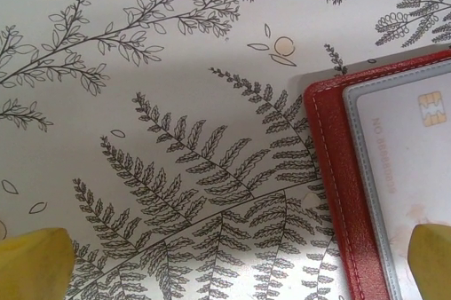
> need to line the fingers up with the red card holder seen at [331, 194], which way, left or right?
right
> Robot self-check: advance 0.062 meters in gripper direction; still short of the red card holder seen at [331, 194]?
No
